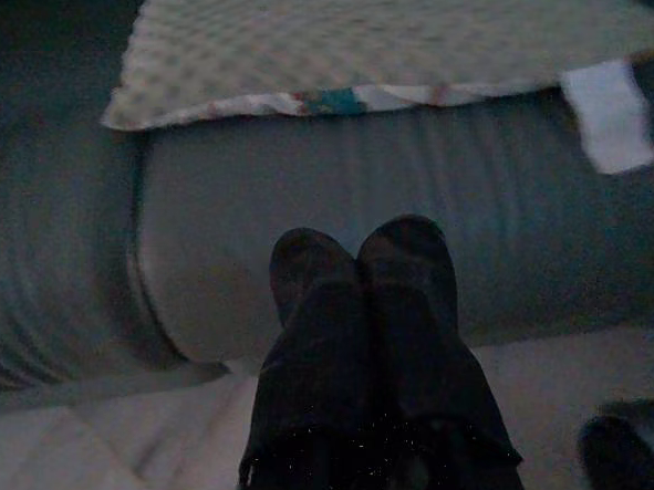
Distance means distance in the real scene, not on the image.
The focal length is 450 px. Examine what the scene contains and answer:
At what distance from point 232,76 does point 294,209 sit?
0.120 m

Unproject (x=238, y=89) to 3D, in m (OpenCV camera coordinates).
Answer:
(-0.067, -0.118, 0.340)

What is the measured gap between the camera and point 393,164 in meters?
0.326

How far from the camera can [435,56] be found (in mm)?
341

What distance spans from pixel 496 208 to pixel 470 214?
1.9 cm

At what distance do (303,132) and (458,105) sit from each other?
12.0 centimetres

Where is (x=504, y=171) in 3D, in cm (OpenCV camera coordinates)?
(12.7, -5.2, 32.0)

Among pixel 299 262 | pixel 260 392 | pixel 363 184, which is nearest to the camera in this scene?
pixel 260 392

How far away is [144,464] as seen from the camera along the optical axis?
64.9 centimetres

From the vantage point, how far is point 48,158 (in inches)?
14.49

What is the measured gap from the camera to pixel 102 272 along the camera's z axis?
1.083ft

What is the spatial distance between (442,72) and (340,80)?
76mm

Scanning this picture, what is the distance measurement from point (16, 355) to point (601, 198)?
0.438 metres

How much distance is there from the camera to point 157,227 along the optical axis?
0.329m

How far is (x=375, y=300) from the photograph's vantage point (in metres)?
0.071

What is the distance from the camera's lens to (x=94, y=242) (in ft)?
1.091

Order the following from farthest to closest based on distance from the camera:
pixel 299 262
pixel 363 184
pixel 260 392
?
pixel 363 184, pixel 299 262, pixel 260 392

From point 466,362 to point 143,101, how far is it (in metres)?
0.353

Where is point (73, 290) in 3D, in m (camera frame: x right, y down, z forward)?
(-0.187, 0.034, 0.329)

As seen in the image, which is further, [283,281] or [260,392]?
[283,281]

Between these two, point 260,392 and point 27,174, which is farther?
point 27,174

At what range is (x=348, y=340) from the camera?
61 mm

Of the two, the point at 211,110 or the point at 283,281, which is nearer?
the point at 283,281
